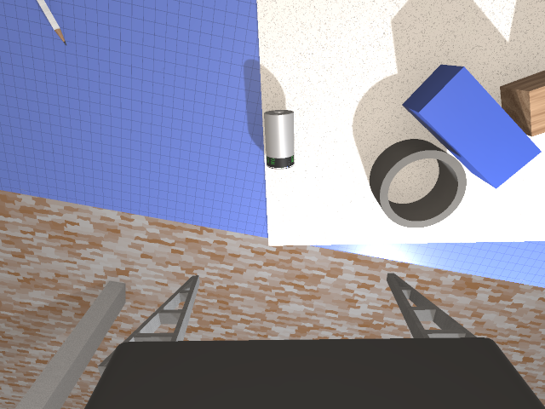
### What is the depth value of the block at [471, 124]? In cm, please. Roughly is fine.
33 centimetres

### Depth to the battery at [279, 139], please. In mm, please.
358 millimetres

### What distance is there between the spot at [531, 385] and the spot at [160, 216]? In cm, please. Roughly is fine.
243 centimetres

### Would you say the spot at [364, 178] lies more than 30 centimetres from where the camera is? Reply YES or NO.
YES

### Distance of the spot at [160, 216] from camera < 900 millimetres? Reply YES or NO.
YES

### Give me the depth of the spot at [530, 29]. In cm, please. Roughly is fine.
34 centimetres

